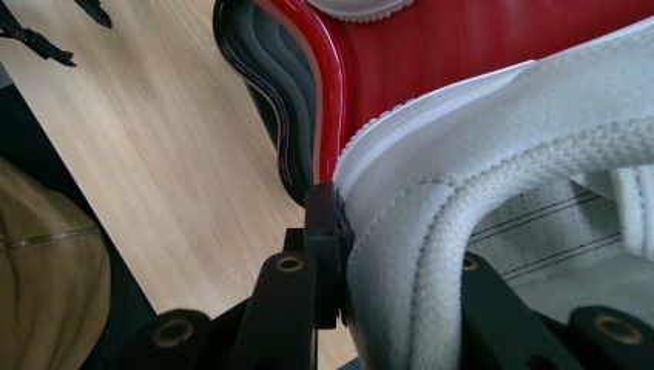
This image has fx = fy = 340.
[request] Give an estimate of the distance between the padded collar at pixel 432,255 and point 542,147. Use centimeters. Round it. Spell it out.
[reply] Three centimetres.
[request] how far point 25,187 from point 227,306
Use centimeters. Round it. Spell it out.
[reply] Thirty centimetres.
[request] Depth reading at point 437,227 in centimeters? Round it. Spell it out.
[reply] Six centimetres.
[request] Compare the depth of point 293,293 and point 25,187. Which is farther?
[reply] Point 25,187.
